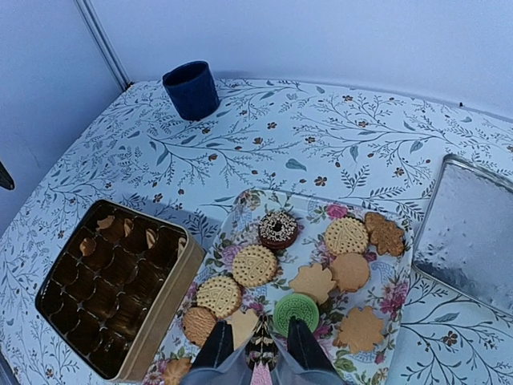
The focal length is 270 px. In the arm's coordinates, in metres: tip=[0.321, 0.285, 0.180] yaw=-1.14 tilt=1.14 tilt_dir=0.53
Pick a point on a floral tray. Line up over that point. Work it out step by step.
Floral tray: at (383, 293)
Going straight down, the gripper lands at: (299, 359)
Error right in the picture ≈ 0.089 m
Error up in the picture ≈ 0.054 m
Picture right, in the arm's axes = (cos(yaw), sin(yaw)) = (cos(-1.14), sin(-1.14)) = (0.418, -0.909)
Picture up, in the arm's axes = (-sin(yaw), cos(yaw)) = (0.909, 0.418)
Move = error right × picture right + error up × picture up = 0.089 × (0.418, -0.909) + 0.054 × (0.909, 0.418) = (0.086, -0.058) m
Goal = tip + move = (0.321, 0.285) + (0.086, -0.058) = (0.407, 0.227) m
Length of the move = √(0.086² + (-0.058)²) = 0.104 m
Lined up to begin with (within 0.02 m)? 0.104 ≥ 0.02, so no
